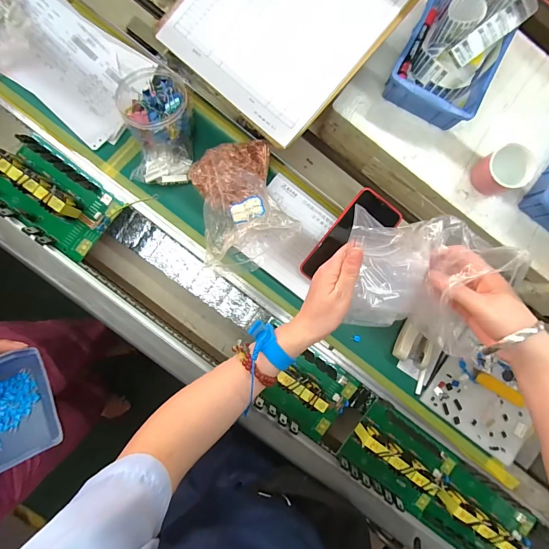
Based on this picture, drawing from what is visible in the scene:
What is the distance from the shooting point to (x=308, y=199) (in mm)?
521

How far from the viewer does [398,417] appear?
0.541 m

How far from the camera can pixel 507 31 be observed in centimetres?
44.3

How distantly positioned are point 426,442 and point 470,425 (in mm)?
76

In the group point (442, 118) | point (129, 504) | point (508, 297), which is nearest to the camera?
point (129, 504)

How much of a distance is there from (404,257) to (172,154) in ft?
1.209

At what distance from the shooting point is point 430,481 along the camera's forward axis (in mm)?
490

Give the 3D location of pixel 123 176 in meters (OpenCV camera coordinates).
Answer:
(-0.231, -0.150, 0.492)

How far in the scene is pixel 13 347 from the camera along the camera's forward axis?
1.036ft

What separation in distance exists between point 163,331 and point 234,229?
0.224 metres

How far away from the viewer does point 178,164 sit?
49.7 cm

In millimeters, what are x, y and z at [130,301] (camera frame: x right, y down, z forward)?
(-231, 43, 516)

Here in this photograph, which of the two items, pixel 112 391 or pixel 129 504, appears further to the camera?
pixel 112 391

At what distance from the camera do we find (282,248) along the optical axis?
510mm

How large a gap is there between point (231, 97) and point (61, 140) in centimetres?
29.3

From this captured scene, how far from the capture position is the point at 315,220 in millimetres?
523

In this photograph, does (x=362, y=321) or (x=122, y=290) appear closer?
(x=362, y=321)

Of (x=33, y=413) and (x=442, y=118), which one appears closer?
(x=33, y=413)

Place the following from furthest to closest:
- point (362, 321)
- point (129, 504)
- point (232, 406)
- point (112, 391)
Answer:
point (112, 391) > point (362, 321) > point (232, 406) > point (129, 504)

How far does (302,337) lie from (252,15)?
1.310ft

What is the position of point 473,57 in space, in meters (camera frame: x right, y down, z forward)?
(0.282, -0.308, 0.456)

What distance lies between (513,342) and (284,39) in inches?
16.81

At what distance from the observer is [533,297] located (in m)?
0.554
